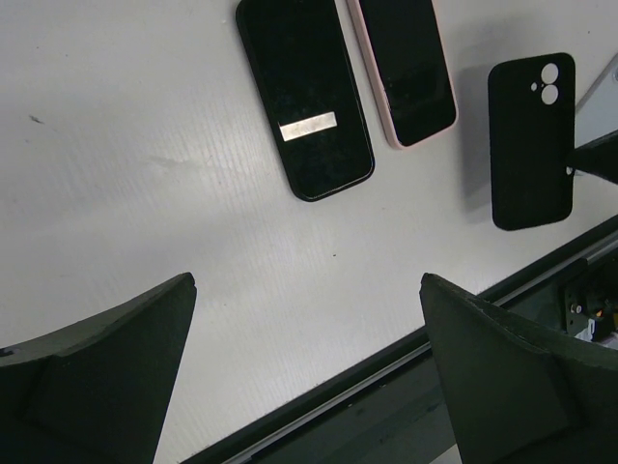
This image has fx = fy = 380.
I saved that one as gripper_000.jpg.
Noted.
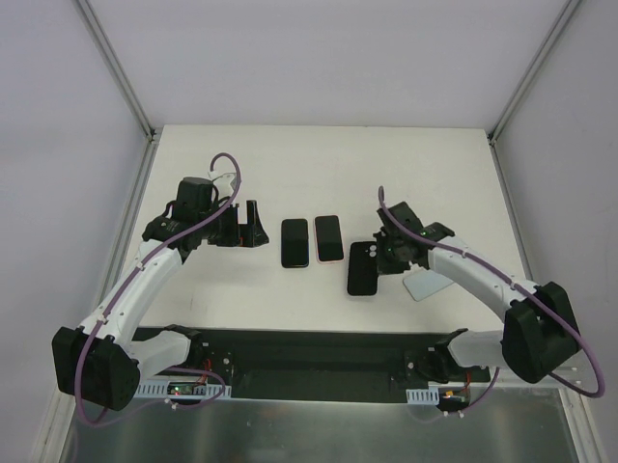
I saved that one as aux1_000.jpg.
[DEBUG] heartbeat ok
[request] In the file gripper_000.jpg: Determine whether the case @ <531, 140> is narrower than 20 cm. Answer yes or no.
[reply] yes
